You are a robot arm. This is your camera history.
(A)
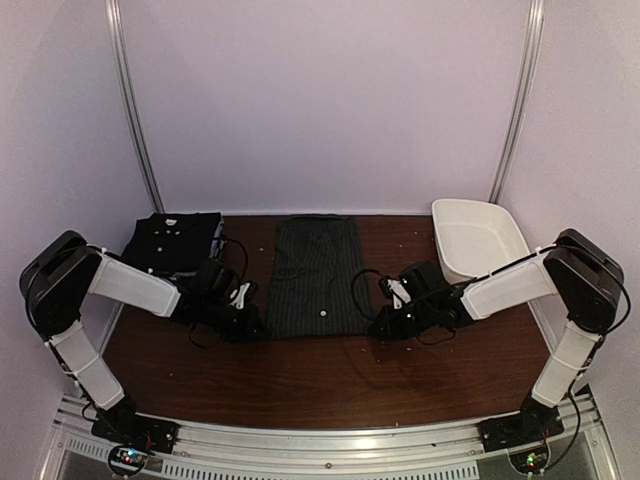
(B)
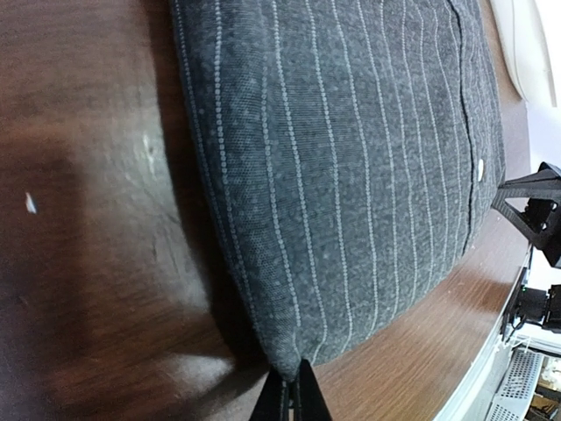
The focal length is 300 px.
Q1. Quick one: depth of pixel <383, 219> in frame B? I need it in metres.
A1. 0.090 meters.

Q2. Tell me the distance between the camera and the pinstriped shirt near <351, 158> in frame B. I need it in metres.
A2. 0.079 meters.

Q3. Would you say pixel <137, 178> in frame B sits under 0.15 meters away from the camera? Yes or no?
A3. Yes.

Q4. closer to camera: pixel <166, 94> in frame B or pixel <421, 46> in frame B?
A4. Pixel <166, 94> in frame B.

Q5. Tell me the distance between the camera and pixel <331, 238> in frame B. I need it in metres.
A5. 0.078 meters.

